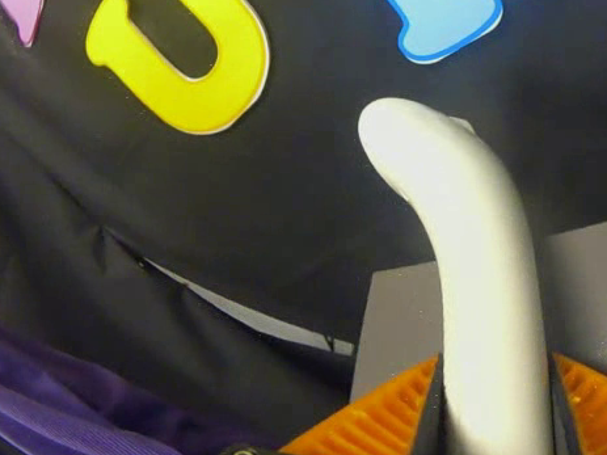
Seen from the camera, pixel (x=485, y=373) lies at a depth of 12 centimeters.
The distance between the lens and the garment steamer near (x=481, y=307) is 13 centimeters.
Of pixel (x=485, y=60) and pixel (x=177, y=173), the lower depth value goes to pixel (x=485, y=60).
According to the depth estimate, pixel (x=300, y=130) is 52 centimeters from the camera.
